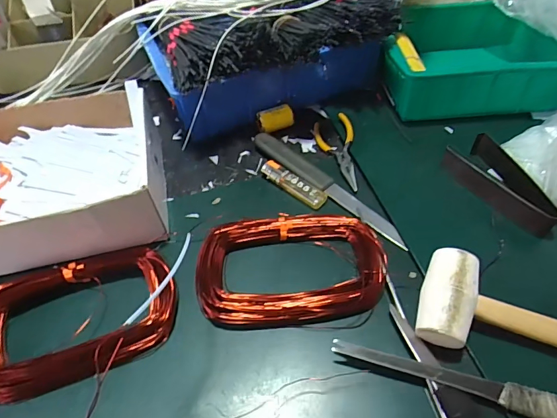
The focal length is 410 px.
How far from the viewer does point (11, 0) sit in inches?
24.01

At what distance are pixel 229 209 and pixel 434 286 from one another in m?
0.234

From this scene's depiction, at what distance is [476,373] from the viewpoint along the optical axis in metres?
0.339

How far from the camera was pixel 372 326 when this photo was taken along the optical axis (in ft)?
1.252

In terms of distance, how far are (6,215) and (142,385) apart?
0.743 ft

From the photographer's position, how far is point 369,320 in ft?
1.260

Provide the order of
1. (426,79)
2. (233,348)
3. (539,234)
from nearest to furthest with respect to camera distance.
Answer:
(233,348) → (539,234) → (426,79)

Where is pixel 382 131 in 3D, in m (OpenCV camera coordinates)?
(0.135, -0.101, 0.531)

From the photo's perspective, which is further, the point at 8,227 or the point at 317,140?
the point at 317,140

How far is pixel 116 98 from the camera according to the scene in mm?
495

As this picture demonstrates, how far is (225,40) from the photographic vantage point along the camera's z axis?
46.7cm

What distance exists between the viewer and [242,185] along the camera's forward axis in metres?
0.492

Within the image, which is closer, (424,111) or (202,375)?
(202,375)

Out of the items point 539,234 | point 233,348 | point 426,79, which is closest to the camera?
point 233,348

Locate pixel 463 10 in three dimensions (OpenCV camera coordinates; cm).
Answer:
(27.1, -29.0, 59.6)

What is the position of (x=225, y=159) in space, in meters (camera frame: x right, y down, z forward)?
(-0.066, -0.063, 0.521)

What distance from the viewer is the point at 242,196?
479 mm

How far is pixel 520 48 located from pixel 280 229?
0.493m

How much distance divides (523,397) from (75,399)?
1.192 ft

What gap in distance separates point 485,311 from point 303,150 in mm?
287

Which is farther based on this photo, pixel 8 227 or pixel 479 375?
pixel 8 227

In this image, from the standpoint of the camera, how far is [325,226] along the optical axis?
0.417 meters

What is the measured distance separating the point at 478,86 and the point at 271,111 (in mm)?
265
